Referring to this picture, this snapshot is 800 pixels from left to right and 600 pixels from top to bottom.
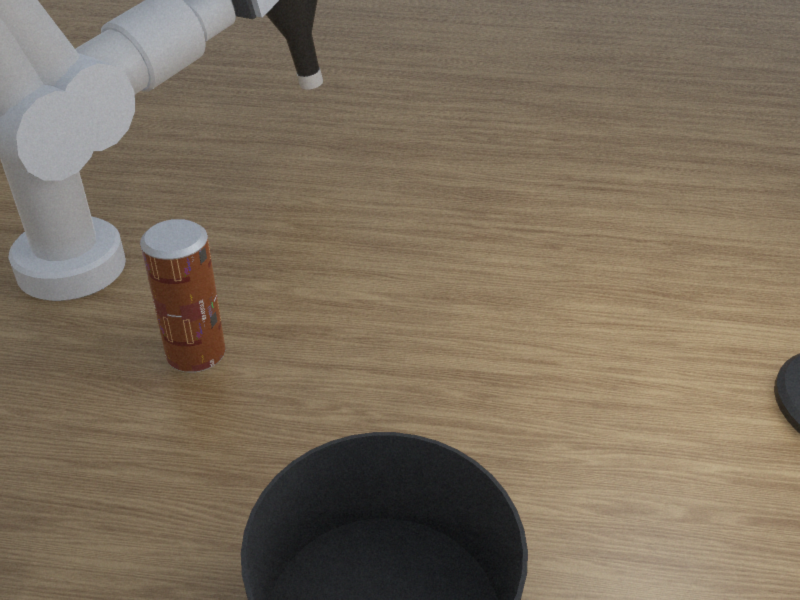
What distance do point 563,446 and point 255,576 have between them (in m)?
0.280

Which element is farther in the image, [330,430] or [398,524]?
[330,430]

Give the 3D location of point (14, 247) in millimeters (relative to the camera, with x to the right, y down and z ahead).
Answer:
(-382, -52, 792)

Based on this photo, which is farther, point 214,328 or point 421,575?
point 214,328

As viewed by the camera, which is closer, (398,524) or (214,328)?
(398,524)

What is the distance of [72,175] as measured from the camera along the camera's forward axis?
0.743 meters

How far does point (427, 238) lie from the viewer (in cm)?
88.0

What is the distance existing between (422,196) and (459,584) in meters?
0.505

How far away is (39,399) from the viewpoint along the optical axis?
2.245ft

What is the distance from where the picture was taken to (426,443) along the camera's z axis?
53.7cm

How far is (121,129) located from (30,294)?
0.187 metres

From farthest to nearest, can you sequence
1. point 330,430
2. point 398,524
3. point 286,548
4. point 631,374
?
1. point 631,374
2. point 330,430
3. point 398,524
4. point 286,548

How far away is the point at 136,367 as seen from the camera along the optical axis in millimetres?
716

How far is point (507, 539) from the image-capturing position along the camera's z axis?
20.12 inches

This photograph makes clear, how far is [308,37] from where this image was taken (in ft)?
3.111

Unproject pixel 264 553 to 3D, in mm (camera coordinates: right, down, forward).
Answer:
(-88, 165, 519)

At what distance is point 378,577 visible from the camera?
558 millimetres

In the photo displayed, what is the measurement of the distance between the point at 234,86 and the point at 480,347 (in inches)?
24.85

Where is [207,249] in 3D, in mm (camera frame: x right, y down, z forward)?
(-157, -41, 651)

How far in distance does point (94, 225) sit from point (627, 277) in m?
0.556

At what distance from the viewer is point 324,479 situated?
0.549 metres

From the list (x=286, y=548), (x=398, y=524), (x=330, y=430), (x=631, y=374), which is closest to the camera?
(x=286, y=548)

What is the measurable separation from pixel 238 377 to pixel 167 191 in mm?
331
